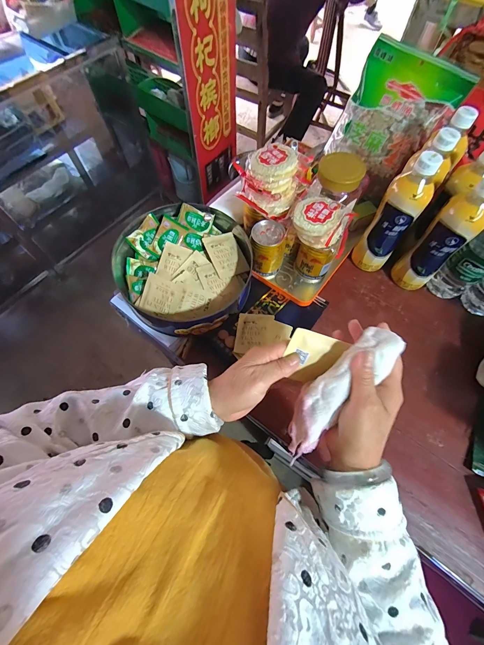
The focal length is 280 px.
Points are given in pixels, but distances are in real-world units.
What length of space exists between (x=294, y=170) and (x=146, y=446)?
40.2 centimetres

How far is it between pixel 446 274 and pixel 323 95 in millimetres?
1473

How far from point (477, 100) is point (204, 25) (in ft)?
2.830

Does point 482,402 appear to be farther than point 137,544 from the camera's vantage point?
Yes

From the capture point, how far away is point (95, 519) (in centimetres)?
15.1

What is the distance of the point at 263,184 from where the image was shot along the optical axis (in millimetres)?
414

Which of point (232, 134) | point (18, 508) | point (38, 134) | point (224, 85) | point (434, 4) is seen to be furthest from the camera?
point (38, 134)

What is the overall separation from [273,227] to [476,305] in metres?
0.382

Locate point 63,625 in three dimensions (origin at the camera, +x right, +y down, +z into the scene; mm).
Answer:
(-80, 135, 124)

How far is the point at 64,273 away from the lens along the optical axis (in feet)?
4.626

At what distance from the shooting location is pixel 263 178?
407 millimetres

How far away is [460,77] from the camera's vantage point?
0.428 m

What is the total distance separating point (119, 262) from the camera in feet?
1.569

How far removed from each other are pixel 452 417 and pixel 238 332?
1.136 feet

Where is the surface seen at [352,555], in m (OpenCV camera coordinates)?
(0.097, 0.206, 0.246)

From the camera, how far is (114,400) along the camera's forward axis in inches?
11.37

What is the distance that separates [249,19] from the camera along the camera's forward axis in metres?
1.239

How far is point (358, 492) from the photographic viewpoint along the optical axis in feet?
0.816

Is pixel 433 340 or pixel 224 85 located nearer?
pixel 433 340

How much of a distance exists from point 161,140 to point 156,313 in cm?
130.0

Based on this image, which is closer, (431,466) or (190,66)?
(431,466)

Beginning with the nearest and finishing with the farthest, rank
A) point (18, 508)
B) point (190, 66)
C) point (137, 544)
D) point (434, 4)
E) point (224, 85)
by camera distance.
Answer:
point (18, 508) → point (137, 544) → point (434, 4) → point (190, 66) → point (224, 85)

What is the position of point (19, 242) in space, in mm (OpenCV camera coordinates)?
(-997, -360, 1249)
